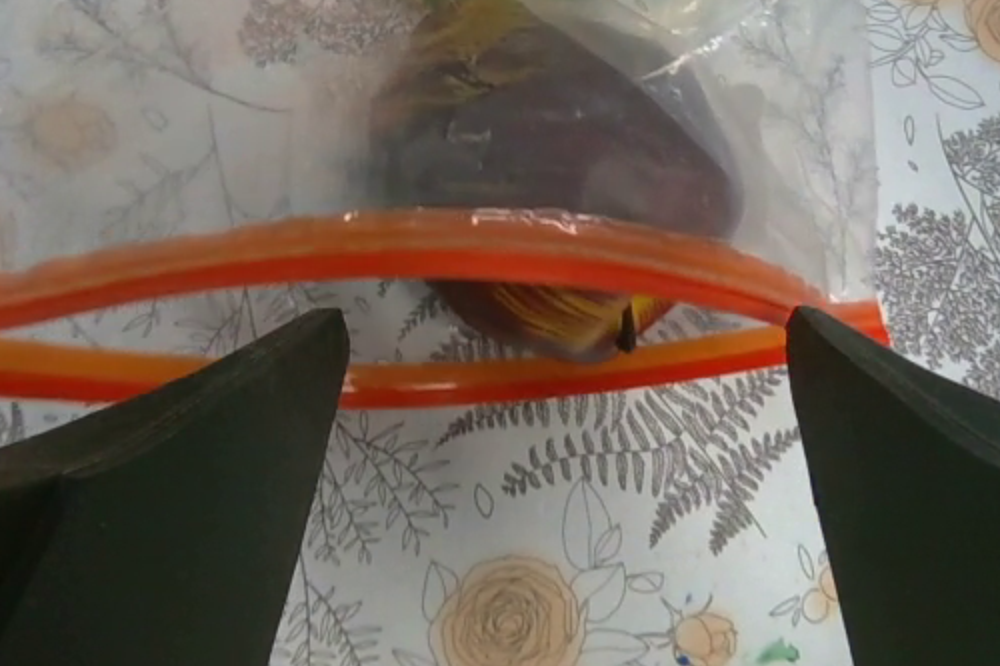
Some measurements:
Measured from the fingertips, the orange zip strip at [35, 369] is 13.3 cm away.
